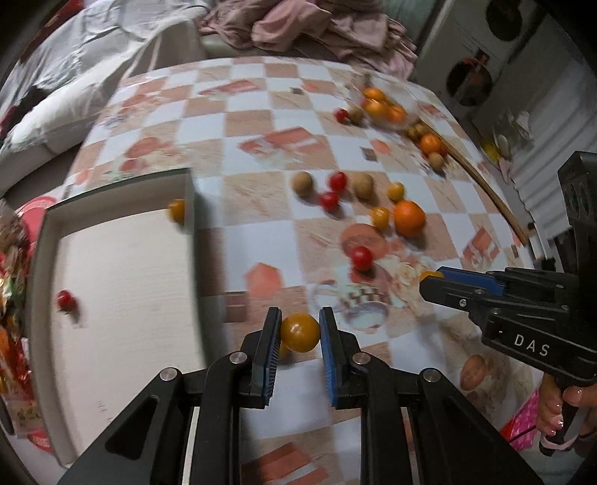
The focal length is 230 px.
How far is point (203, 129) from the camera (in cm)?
24.9
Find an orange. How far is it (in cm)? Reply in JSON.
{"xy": [409, 216], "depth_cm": 20.8}
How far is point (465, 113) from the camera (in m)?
1.48
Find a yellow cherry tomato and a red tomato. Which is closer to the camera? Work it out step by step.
Yellow cherry tomato: at (299, 329), depth ~ 10.7 cm
Red tomato: at (361, 256), depth ~ 19.5 cm
Compare the depths: 10.7 < 19.5
Closer: yellow cherry tomato
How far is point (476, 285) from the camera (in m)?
0.13
